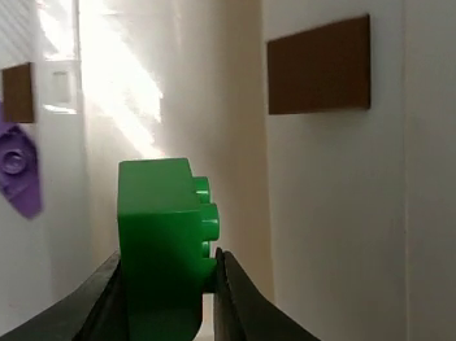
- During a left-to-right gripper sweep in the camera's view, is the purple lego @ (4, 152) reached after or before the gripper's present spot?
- Before
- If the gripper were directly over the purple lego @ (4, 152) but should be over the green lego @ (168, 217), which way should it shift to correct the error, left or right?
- Right
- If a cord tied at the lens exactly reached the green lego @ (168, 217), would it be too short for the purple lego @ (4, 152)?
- Yes
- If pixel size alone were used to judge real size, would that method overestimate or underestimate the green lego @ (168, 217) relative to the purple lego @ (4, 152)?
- Overestimate
